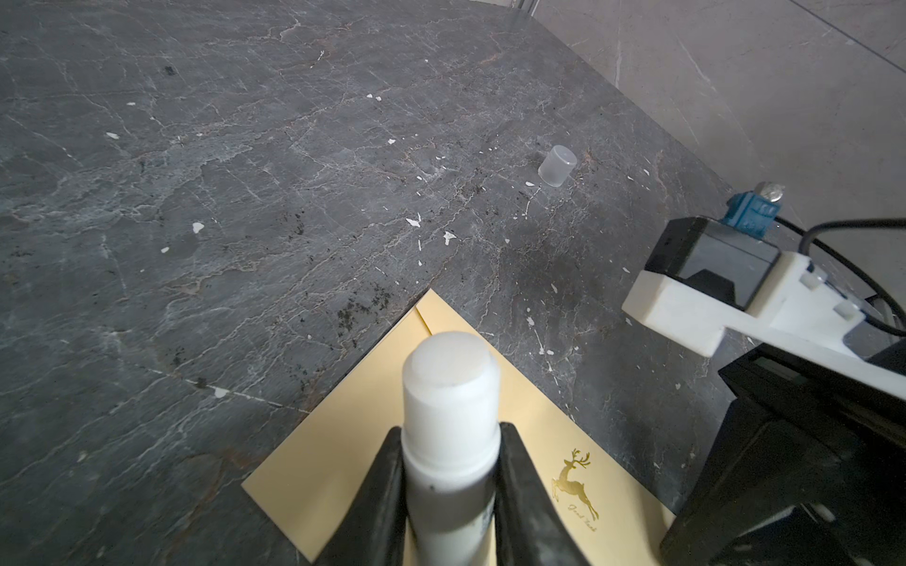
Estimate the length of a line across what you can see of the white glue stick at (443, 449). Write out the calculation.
Physical span: about 2.3 cm
Opposite edges: (402, 449), (499, 449)
Span in pixels = 499 - 402 = 97 px
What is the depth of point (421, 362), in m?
0.070
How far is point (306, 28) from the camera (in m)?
0.286
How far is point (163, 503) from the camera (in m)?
0.101
